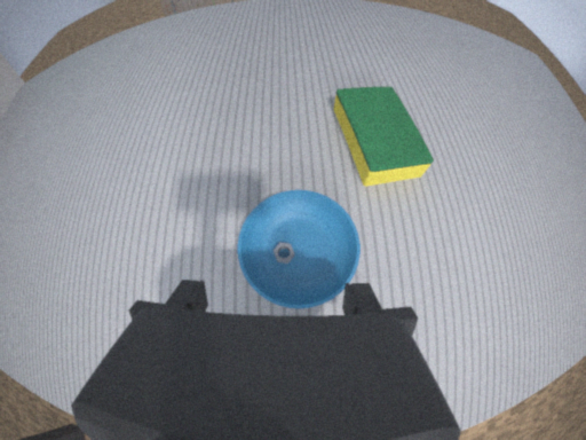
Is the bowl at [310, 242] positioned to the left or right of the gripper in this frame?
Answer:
Right, judging by the image.
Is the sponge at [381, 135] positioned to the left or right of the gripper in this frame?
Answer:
Right, judging by the image.
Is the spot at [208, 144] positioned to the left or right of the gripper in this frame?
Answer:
Left, judging by the image.
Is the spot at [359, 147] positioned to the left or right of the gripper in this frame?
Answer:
Right, judging by the image.
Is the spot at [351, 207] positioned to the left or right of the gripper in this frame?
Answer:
Right, judging by the image.
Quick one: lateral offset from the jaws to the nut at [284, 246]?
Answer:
Close to 0.4 cm right.
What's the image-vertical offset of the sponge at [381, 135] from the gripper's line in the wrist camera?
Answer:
Jog 9.7 cm up.
